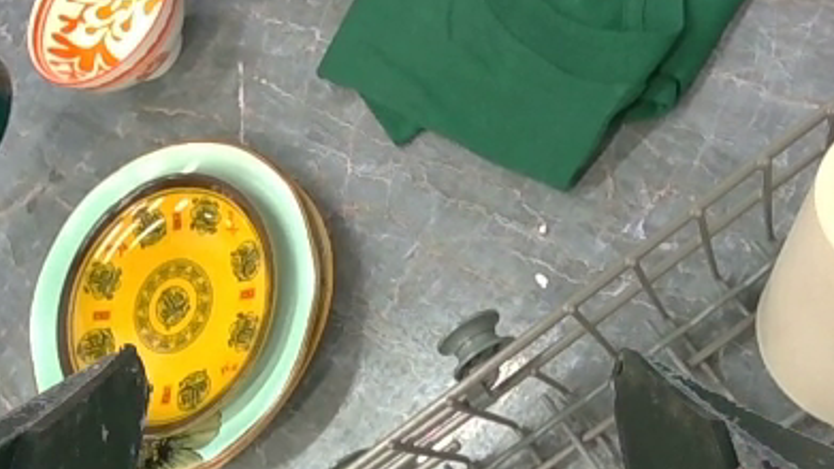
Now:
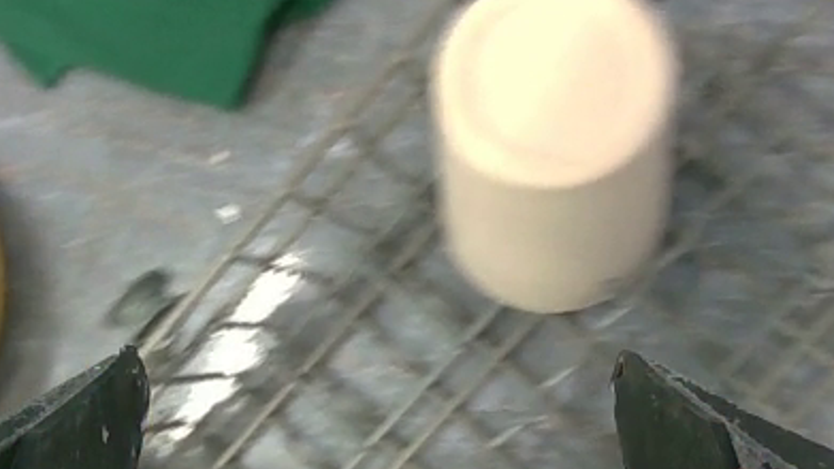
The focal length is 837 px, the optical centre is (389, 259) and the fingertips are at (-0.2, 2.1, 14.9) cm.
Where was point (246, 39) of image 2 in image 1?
[591, 129]
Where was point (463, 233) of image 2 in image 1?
[790, 331]
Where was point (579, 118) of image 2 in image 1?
out of view
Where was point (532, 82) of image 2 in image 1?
out of view
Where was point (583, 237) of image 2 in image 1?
out of view
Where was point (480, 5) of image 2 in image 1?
out of view
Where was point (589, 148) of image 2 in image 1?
out of view
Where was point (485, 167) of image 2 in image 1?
out of view
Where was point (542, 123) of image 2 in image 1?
out of view
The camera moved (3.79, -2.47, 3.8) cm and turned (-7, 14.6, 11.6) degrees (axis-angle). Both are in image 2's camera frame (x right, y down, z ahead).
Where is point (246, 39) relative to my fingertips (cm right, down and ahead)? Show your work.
Match in image 1: (591, 129)
Lens distortion: small
Without the rotation = (591, 129) rotated by (7, -14.6, -11.6) degrees = (337, 9)
Parallax in x = 337 - 246 = 91 px
Pixels from centre = 337 - 389 = -52 px
Depth = (focal length * move right - pixels from centre * move ahead) / parallax = (837 * 3.79 - (-52) * 3.8) / 91 = (3172.23 - (-197.6)) / 91 = 3369.83 / 91 = 37.0 cm
Right of the camera = (x - centre x) * depth / focal length = (246 - 389) * 37.0 / 837 = -6.3 cm
Down from the camera = (y - centre y) * depth / focal length = (39 - 259) * 37.0 / 837 = -9.7 cm
From the fingertips = (right, down, depth) - fingertips = (-6.3, -9.7, 37.0) - (-0.2, 2.1, 14.9) = (-6.1, -11.8, 22.1) cm
Between the fingers? no
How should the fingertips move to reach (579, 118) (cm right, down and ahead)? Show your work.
Match in image 1: out of view, so can't triangulate
Depth by eye ~ 21.4 cm
Right of the camera = (x - centre x) * depth / focal length = (579 - 389) * 21.4 / 837 = 4.9 cm
Down from the camera = (y - centre y) * depth / focal length = (118 - 259) * 21.4 / 837 = -3.6 cm
From the fingertips = (right, down, depth) - fingertips = (4.9, -3.6, 21.4) - (-0.2, 2.1, 14.9) = (5.1, -5.7, 6.5) cm
Between the fingers? no
